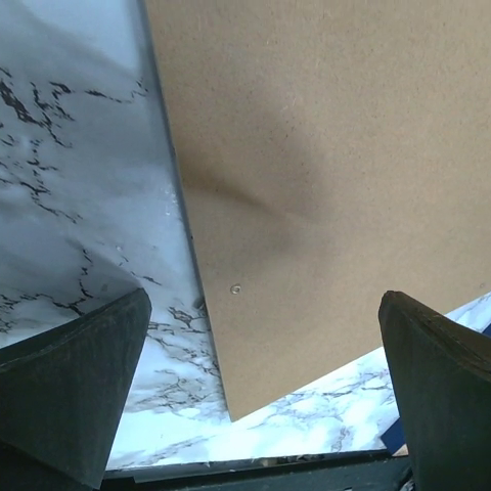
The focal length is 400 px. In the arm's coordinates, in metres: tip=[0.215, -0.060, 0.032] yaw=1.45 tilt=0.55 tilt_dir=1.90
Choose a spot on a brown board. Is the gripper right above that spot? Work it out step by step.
Brown board: at (371, 147)
Where the gripper would land: (239, 266)
Error right in the image ≈ 0.062 m
Error up in the image ≈ 0.040 m
Image right, in the arm's axes = (cos(yaw), sin(yaw)) = (cos(1.45), sin(1.45)) = (0.121, 0.993)
Image up, in the arm's axes = (-sin(yaw), cos(yaw)) = (-0.993, 0.121)
Move = error right * image right + error up * image up = 0.062 * (0.121, 0.993) + 0.040 * (-0.993, 0.121) = (-0.032, 0.066) m
New position = tip + move = (0.215, -0.060) + (-0.032, 0.066) = (0.183, 0.006) m
Distance to move = sqrt((-0.032)^2 + 0.066^2) = 0.073 m
Lined up (within 0.02 m)? 0.073 >= 0.02, so no
